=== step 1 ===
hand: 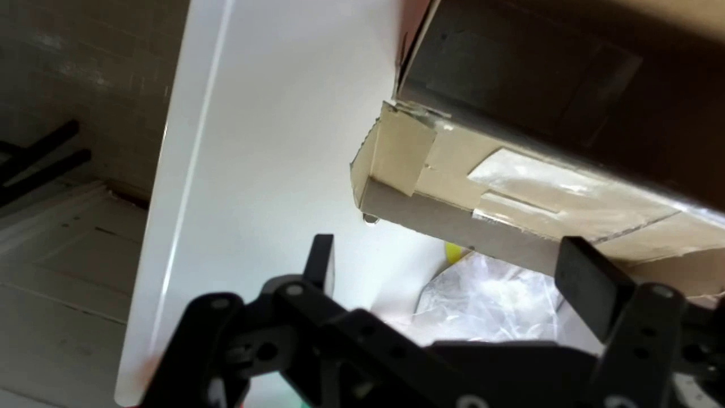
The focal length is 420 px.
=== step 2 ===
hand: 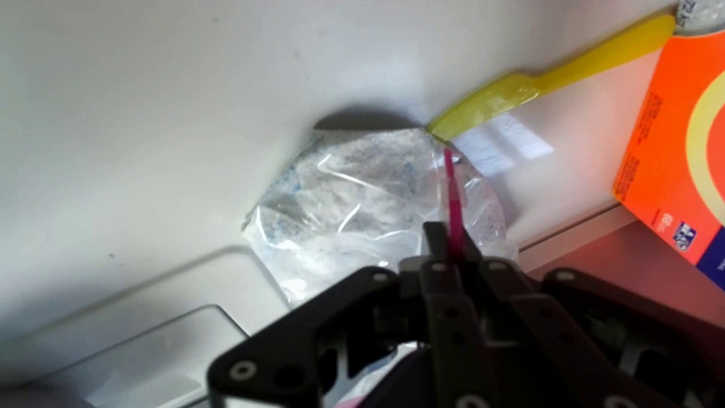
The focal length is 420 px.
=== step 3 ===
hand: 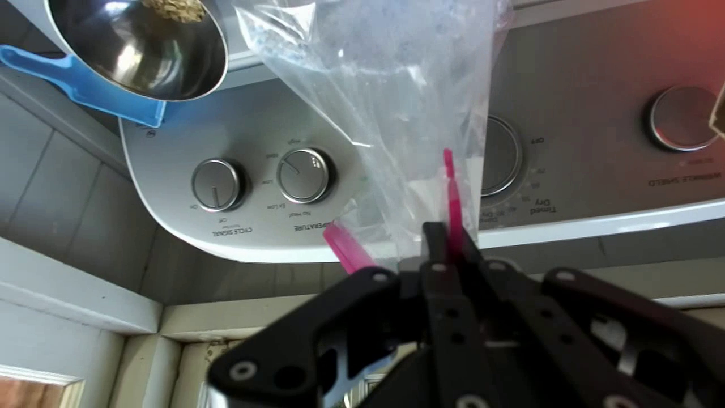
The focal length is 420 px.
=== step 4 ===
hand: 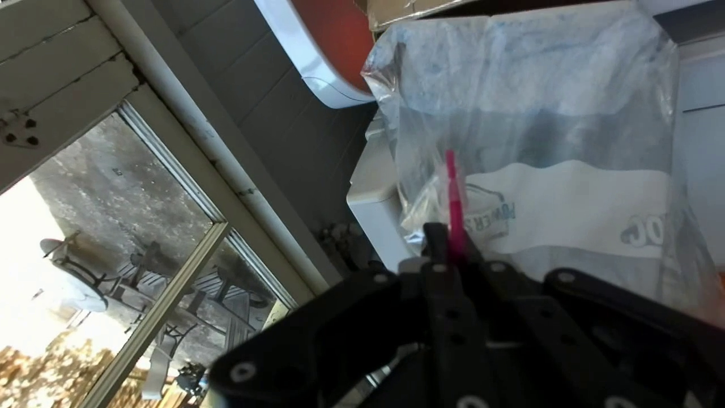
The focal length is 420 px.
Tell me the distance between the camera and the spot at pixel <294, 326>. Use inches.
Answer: Its depth is about 3.9 inches.
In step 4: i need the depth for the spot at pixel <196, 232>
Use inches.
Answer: The depth is 26.3 inches.
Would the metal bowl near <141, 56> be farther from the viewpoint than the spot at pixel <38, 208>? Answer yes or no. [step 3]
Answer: No
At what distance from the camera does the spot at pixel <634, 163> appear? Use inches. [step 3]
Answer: It's roughly 12.7 inches from the lens.
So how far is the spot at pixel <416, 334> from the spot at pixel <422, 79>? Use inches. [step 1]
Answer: Straight line: 11.5 inches.
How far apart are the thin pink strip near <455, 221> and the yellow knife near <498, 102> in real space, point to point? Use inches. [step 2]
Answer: That's roughly 4.6 inches.
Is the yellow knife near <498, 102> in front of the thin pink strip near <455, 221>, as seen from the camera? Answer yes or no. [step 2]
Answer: No
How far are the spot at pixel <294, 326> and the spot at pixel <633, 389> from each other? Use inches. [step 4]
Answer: Close to 2.7 inches.
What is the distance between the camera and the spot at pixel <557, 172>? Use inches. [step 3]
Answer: I'd estimate 13.1 inches.
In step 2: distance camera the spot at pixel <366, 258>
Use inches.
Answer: 8.4 inches, roughly.
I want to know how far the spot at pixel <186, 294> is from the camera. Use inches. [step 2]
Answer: Looks like 9.8 inches.
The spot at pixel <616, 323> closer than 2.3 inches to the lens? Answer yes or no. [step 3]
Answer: No
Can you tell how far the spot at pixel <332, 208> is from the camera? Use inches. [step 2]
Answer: It's 8.2 inches away.
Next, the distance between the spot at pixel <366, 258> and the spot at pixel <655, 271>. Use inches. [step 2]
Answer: Just about 11.1 inches.
